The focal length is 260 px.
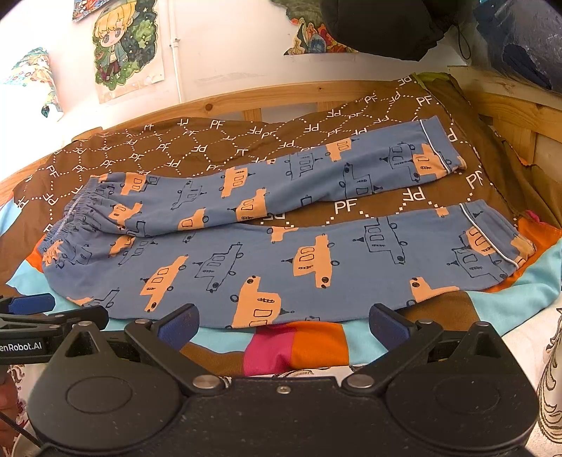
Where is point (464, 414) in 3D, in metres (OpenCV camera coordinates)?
(0.038, 0.037, 0.037)

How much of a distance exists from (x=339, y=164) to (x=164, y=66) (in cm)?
62.9

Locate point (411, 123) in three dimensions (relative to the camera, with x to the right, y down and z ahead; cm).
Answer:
(22.0, -20.6, 38.6)

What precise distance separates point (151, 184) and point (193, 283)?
29.3 centimetres

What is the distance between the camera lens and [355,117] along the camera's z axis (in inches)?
19.41

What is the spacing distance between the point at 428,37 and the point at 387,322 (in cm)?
50.6

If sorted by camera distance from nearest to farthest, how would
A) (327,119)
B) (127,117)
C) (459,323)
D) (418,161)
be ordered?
(459,323) → (418,161) → (327,119) → (127,117)

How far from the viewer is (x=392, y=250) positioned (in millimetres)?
265

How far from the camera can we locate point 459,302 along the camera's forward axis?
0.172 metres

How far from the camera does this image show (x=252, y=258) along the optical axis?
12.10 inches

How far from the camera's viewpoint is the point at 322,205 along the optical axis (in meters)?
0.375

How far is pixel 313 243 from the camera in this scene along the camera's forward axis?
309 mm

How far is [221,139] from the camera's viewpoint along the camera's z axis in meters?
0.582

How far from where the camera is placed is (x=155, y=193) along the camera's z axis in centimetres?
44.2

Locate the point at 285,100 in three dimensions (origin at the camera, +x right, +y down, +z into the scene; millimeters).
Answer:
(1, -360, 600)

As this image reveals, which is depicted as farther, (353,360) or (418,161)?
(418,161)

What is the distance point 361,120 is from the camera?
0.475m

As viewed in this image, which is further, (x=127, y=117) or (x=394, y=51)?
(x=127, y=117)

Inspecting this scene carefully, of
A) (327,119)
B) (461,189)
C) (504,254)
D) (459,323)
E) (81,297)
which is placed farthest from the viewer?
(327,119)

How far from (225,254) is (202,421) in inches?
11.34

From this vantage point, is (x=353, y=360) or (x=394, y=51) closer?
(x=353, y=360)

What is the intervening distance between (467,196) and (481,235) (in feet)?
0.275

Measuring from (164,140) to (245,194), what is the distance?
0.347 m
